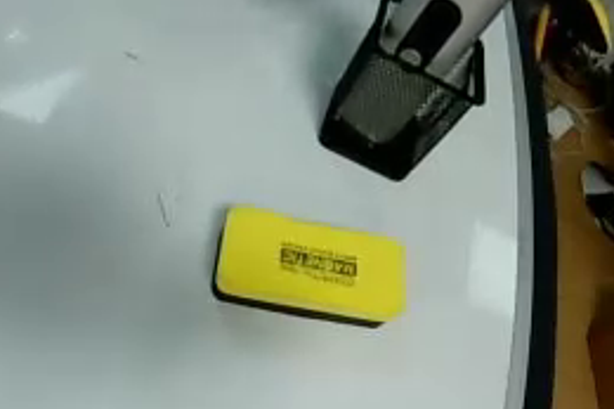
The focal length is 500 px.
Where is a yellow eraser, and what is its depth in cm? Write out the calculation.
Pixel: (286, 265)
Edge pixels: (221, 250), (404, 287)
Apparent size = √((404 − 221)² + (287 − 250)²) = 187 px
Physical size ≈ 10.8 cm
Depth = focal length × physical size ÷ apparent size = 500 × 10.8 ÷ 187 = 28.9 cm
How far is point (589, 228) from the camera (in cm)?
154.1
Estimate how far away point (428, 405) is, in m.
0.275
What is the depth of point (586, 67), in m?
2.064
